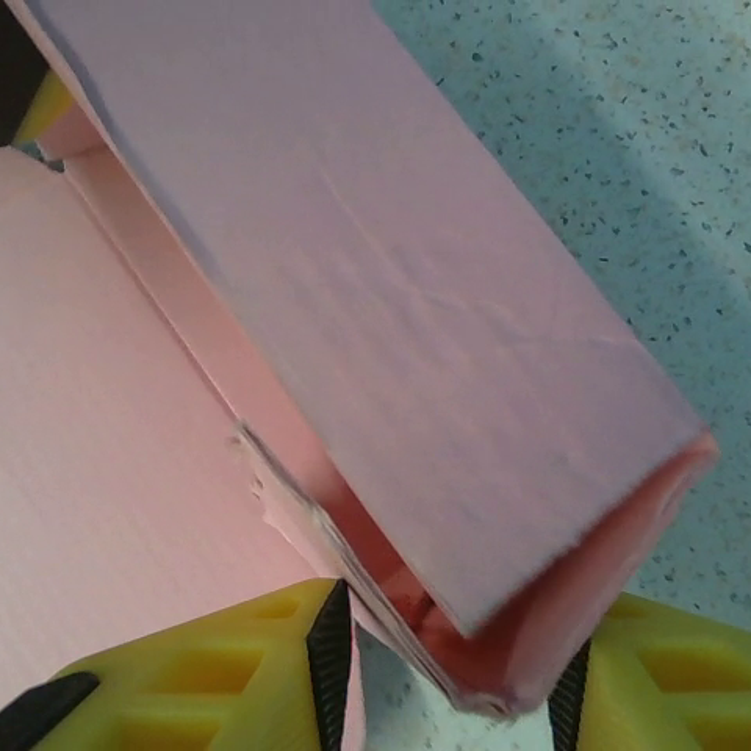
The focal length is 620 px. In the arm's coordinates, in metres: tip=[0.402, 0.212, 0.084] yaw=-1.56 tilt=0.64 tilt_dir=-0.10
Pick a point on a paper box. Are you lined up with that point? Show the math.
Paper box: at (471, 446)
Going straight down, the gripper lands at: (446, 609)
Offset right in the image ~ 0.000 m
Offset up in the image ~ 0.022 m
Image right, in the arm's axes = (cos(yaw), sin(yaw)) = (cos(-1.56), sin(-1.56)) = (0.011, -1.000)
Image up, in the arm's axes = (-sin(yaw), cos(yaw)) = (1.000, 0.011)
Move = offset right * image right + offset up * image up = 0.000 * (0.011, -1.000) + 0.022 * (1.000, 0.011) = (0.022, 0.000) m
New position = tip + move = (0.402, 0.212) + (0.022, 0.000) = (0.424, 0.212) m
Distance to move = sqrt(0.022**2 + 0.000**2) = 0.022 m
Lined up (within 0.02 m)? 0.022 >= 0.02, so no
